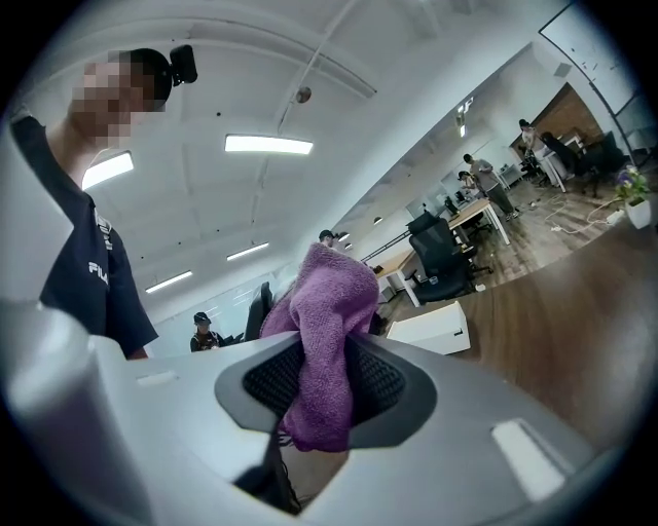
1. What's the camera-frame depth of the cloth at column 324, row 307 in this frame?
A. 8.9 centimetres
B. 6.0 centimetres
A. 8.9 centimetres
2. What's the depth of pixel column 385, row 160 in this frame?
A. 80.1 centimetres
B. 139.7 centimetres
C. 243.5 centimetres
C. 243.5 centimetres
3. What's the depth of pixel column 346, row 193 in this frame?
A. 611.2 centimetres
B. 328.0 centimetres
B. 328.0 centimetres
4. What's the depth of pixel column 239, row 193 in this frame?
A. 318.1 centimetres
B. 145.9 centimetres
A. 318.1 centimetres
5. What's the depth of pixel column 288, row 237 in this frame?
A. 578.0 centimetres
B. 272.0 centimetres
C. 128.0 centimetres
A. 578.0 centimetres
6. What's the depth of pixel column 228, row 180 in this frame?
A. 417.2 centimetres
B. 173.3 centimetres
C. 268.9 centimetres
C. 268.9 centimetres
